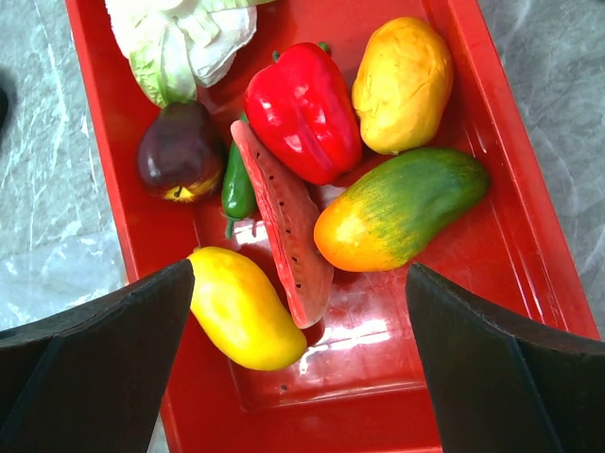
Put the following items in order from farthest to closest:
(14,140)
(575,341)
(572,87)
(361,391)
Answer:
(14,140)
(361,391)
(572,87)
(575,341)

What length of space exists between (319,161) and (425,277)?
0.15 meters

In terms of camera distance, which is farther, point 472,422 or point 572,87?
point 572,87

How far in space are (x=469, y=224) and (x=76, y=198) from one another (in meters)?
0.43

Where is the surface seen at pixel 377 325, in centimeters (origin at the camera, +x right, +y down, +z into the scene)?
(5.4, 8.0, 29.6)

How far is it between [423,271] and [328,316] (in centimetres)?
19.2

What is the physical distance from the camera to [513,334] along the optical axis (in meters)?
0.08

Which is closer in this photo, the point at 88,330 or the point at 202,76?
the point at 88,330

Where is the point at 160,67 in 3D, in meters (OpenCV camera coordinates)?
(-0.119, -0.125, 0.293)

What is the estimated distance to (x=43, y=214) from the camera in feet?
1.50

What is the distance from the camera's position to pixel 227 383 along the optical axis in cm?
33.4

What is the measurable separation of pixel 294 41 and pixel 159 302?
275 mm

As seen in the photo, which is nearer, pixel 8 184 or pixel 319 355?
pixel 319 355

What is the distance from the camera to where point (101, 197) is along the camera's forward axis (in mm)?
419

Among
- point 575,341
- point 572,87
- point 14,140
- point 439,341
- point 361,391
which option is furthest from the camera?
point 14,140

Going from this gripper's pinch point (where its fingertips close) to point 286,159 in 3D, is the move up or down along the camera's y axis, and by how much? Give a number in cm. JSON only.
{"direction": "up", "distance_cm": 6.5}

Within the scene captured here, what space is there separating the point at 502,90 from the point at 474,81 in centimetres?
1.6

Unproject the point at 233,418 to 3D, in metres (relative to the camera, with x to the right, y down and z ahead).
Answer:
(-0.067, 0.171, 0.326)

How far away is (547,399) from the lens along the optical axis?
0.06m

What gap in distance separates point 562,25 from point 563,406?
0.926 ft

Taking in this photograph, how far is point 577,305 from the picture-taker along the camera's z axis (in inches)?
7.31

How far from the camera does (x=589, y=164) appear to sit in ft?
0.79

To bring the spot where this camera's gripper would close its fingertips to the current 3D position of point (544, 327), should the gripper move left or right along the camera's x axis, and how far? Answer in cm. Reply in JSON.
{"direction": "right", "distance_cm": 5.9}

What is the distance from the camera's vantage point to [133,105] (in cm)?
33.8

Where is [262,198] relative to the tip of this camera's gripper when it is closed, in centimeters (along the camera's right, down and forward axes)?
(-2.8, -3.7, 11.2)

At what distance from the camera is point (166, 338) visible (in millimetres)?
124

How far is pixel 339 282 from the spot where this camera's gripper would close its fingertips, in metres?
0.16
